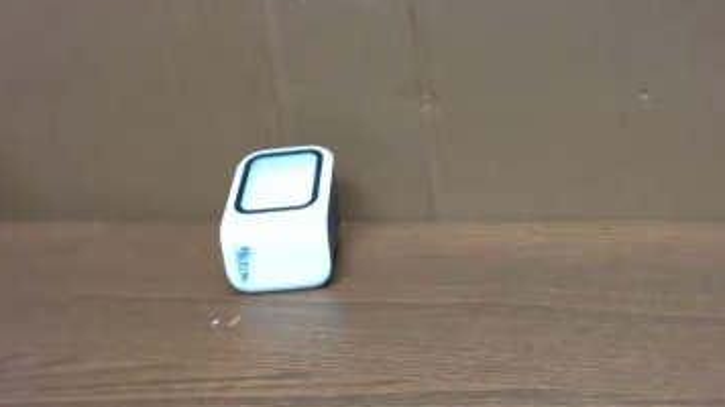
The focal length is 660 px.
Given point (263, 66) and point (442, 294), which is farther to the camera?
point (263, 66)

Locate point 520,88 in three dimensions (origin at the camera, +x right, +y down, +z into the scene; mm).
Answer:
(140, -101, 582)

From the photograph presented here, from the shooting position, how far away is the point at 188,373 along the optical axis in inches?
18.19

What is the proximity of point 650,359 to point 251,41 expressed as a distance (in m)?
0.459

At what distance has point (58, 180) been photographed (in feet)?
2.663

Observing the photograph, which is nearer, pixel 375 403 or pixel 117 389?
pixel 375 403

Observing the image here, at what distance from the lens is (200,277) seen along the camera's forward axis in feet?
1.991

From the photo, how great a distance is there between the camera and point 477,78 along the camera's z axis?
59.2 cm

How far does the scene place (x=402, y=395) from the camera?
15.87 inches

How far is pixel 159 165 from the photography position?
0.750 meters

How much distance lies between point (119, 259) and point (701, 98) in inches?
22.07

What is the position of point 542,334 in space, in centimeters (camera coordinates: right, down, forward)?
(12.4, 9.0, 44.2)

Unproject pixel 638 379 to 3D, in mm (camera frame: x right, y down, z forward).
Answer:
(168, 107, 382)

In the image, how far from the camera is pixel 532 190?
24.10 inches

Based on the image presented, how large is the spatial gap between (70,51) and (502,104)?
1.509 feet

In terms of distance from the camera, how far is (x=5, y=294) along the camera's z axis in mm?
635

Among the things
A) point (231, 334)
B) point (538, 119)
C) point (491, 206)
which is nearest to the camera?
point (231, 334)

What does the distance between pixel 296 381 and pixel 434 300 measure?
0.132 metres

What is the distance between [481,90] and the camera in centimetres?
59.4

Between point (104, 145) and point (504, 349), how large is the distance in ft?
1.741

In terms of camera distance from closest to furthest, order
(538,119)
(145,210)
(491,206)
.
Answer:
(538,119) < (491,206) < (145,210)

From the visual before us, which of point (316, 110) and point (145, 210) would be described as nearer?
point (316, 110)

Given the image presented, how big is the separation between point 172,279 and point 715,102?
19.51 inches
